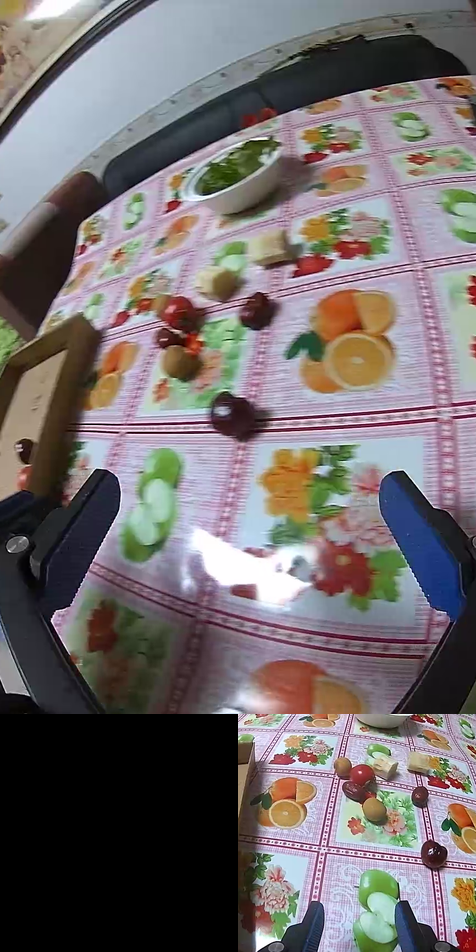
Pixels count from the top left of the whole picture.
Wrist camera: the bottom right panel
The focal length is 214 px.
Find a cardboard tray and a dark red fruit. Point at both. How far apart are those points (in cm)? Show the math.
Cardboard tray: pixel (241, 804), depth ≈ 19.5 cm
Dark red fruit: pixel (433, 853), depth ≈ 21.0 cm
Gap in the image plane ≈ 20.5 cm
Depth gap = 21.0 − 19.5 = 1.5 cm
Straight-line distance = √(gap in the image plane² + depth gap²) = √(20.5² + 1.5²) = 20.6 cm
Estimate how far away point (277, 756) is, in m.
0.293
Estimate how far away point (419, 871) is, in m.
0.220
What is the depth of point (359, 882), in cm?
20.5
